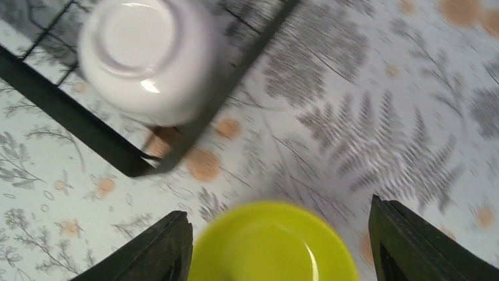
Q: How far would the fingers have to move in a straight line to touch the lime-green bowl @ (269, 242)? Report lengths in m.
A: around 0.134 m
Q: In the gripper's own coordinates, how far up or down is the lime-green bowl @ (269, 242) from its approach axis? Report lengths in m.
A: 0.103 m down
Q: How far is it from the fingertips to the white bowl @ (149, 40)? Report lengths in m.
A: around 0.153 m
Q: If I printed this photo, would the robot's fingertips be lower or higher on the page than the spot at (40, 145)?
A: lower
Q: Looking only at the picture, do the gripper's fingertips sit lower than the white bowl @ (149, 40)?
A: yes
